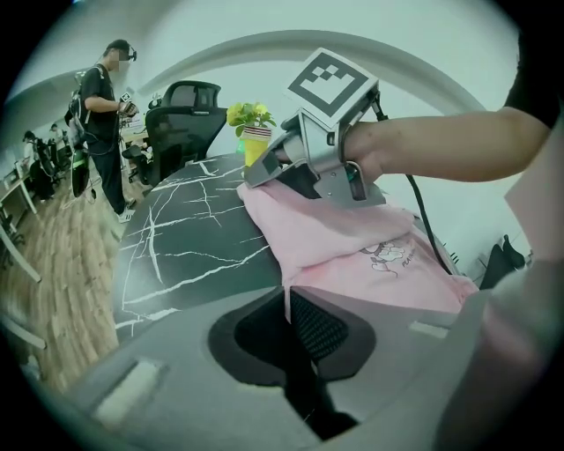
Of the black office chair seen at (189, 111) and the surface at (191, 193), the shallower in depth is the surface at (191, 193).
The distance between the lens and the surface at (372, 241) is 18.3cm.
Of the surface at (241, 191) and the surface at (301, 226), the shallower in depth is the surface at (301, 226).
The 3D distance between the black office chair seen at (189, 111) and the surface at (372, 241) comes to 88.0cm.
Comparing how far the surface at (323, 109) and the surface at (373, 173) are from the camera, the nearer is the surface at (323, 109).
